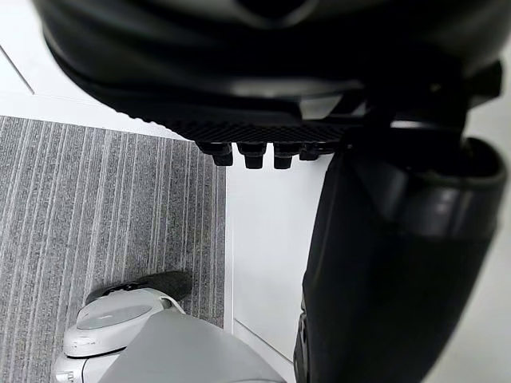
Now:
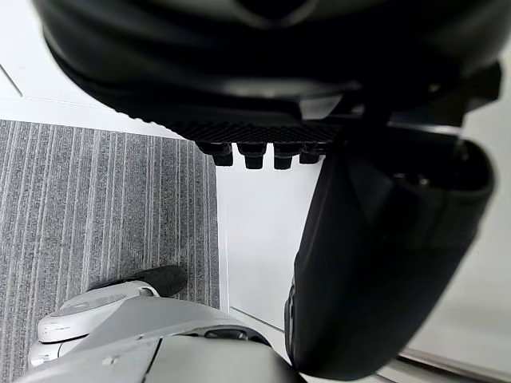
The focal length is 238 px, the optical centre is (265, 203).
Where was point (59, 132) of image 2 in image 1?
[71, 131]
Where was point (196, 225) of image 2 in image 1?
[203, 230]
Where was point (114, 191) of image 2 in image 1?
[122, 193]
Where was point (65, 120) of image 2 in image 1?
[78, 119]
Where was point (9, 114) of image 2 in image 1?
[22, 112]
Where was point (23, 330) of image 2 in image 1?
[25, 331]
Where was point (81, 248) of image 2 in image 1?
[87, 250]
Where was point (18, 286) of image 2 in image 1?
[23, 286]
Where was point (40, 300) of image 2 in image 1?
[43, 301]
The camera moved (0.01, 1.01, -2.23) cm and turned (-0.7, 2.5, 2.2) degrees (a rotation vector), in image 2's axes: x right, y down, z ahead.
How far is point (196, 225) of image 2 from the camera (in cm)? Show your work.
In image 1: (203, 230)
Lens distortion: small
With the camera's turn undone = (203, 230) rotated by (0.7, -2.5, -2.2) degrees = (193, 230)
Shift in y = 230 - 225 = 5 px, too small to triangulate
Estimated depth ≈ 61.0 cm
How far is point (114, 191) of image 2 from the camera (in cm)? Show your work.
In image 1: (122, 193)
Lens distortion: small
With the camera's turn undone = (122, 193) rotated by (0.7, -2.5, -2.2) degrees = (107, 196)
Shift in x = 107 - 114 = -7 px, too small to triangulate
Estimated depth ≈ 55.5 cm
